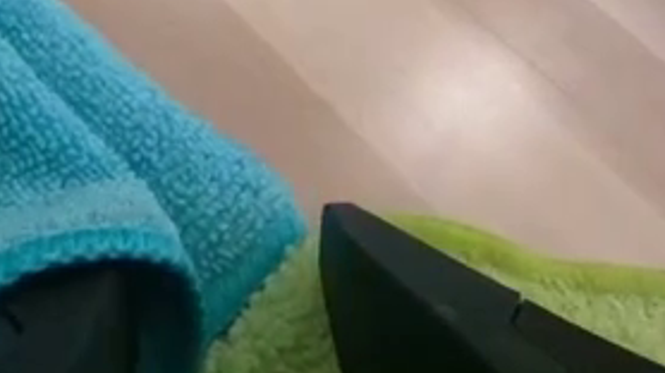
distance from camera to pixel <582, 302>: 14 centimeters.
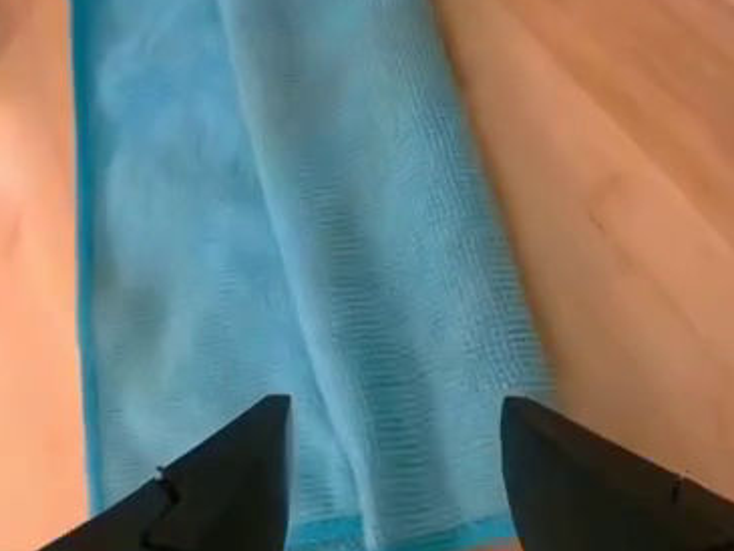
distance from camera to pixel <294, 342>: 18 centimeters.
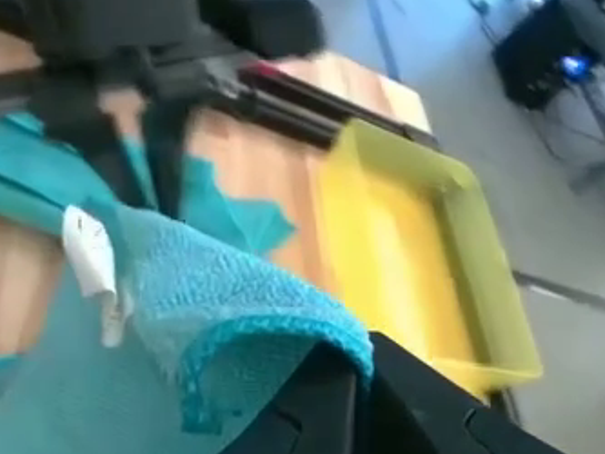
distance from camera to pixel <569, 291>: 261 centimeters.
